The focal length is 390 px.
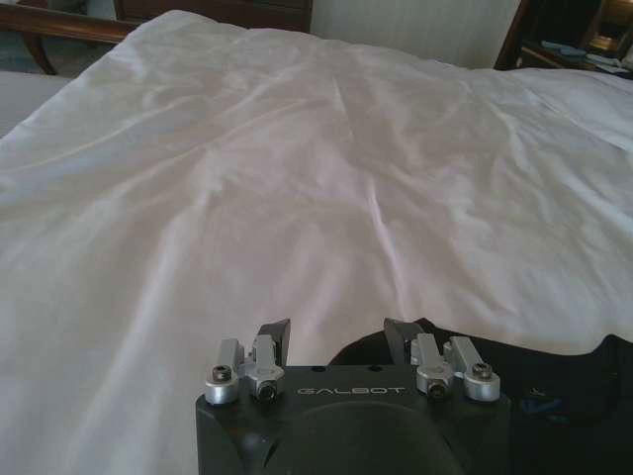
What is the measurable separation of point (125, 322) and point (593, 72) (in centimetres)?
131.4

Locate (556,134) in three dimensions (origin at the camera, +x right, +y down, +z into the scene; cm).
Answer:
(49.0, -22.4, 79.5)

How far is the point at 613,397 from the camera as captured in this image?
0.956 ft

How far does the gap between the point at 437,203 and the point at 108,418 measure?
397 mm

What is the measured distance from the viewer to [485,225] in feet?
1.480

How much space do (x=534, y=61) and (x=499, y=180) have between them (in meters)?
1.630

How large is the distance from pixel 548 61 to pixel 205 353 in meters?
1.990

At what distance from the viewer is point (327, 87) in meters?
0.731

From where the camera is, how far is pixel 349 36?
274.7 cm

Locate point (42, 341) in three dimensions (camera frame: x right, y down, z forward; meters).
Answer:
(-0.179, 0.064, 0.250)

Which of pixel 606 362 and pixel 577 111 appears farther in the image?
pixel 577 111

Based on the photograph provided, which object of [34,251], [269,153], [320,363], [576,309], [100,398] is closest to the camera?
[100,398]

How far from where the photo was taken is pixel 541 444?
10.07 inches

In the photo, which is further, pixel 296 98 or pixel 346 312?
pixel 296 98

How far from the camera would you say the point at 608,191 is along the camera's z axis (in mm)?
594

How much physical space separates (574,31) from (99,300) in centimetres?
341.6

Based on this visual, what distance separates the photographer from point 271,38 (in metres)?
0.960

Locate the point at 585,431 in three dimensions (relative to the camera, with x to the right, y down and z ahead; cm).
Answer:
(18.5, 13.1, 26.8)

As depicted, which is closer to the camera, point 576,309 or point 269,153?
point 576,309

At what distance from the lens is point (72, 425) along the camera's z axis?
219 mm

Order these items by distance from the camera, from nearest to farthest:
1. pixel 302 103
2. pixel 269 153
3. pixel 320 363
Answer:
pixel 320 363 → pixel 269 153 → pixel 302 103

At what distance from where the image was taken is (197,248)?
1.118 feet

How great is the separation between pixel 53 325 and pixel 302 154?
0.331 meters
